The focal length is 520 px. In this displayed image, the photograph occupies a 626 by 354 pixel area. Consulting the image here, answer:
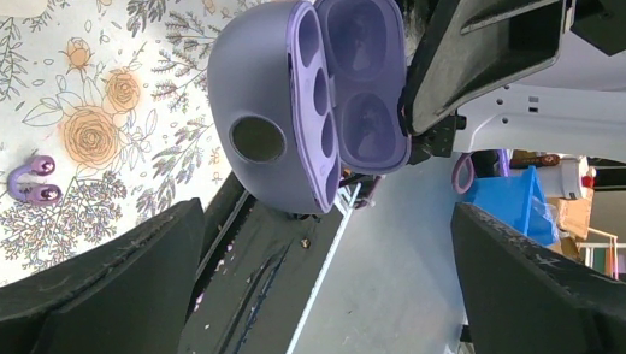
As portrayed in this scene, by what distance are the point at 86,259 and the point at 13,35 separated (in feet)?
0.88

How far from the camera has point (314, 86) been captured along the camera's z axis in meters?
0.14

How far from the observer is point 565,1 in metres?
0.17

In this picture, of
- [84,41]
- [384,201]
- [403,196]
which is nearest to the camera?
[84,41]

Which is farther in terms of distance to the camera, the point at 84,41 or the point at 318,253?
the point at 318,253

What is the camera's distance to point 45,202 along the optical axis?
313 mm

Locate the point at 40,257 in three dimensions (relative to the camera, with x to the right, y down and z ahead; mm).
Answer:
(-163, 47, 317)

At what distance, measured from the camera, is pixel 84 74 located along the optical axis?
13.55 inches

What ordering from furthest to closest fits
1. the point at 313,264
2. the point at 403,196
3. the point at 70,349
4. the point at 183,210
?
the point at 403,196 > the point at 313,264 > the point at 183,210 > the point at 70,349

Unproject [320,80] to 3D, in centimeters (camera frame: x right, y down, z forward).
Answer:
(0.2, -2.7, 14.3)

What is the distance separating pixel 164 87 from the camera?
397 mm

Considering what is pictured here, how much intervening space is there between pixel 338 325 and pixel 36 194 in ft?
1.16

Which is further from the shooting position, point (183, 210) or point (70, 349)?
point (183, 210)

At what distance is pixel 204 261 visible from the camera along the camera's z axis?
0.42m

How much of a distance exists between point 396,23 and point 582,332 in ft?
0.31

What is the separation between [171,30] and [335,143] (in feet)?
0.96

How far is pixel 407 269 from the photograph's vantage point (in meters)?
0.70

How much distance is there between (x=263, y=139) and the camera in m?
0.14

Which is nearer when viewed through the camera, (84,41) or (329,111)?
(329,111)

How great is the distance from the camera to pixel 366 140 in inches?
6.41

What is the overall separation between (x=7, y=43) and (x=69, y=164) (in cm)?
8.0

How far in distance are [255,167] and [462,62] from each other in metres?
0.07

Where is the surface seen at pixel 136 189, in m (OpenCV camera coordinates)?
(-0.125, 0.009, 0.373)
